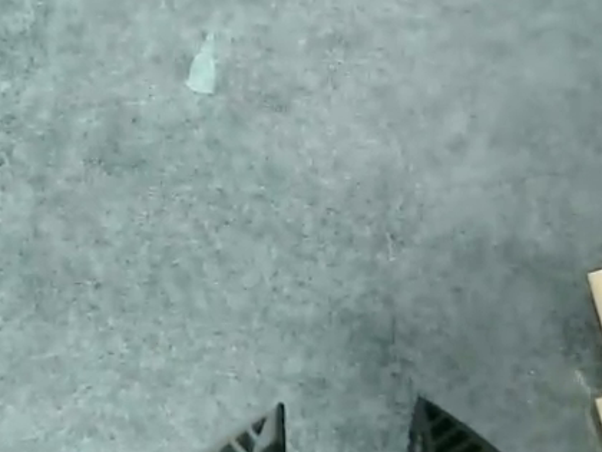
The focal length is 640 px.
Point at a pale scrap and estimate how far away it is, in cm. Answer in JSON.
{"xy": [205, 63], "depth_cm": 17.0}
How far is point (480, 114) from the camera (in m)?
0.17
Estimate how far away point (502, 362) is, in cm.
16.4
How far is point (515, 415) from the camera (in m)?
0.16
